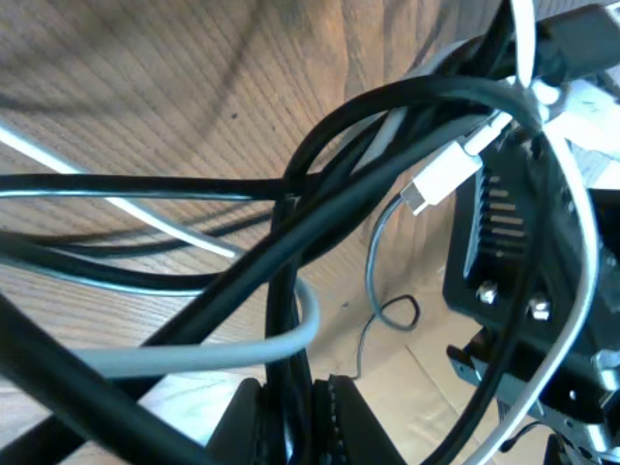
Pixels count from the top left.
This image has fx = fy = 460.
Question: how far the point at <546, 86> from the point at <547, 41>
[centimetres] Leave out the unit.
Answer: 1.1

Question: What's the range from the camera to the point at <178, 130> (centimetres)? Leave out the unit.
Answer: 13.5

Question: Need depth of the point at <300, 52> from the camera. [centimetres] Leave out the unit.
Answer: 13.9

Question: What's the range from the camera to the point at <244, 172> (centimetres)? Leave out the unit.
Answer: 17.1

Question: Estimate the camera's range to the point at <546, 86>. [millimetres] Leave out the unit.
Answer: 120

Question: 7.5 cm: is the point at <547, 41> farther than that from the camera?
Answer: Yes

